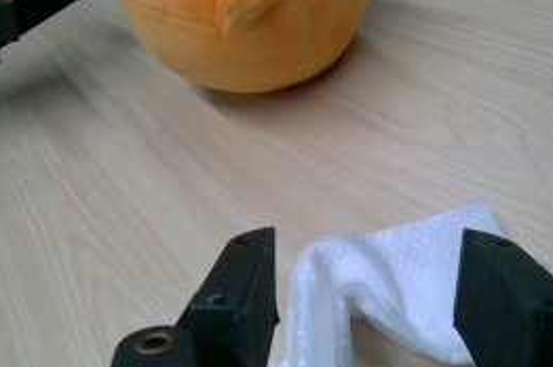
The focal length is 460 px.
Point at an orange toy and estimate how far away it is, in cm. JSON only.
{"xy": [245, 34], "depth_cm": 21.4}
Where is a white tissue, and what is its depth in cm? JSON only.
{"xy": [376, 277], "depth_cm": 16.6}
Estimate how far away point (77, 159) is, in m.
0.301
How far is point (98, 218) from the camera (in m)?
0.256
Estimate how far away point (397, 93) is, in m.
0.243
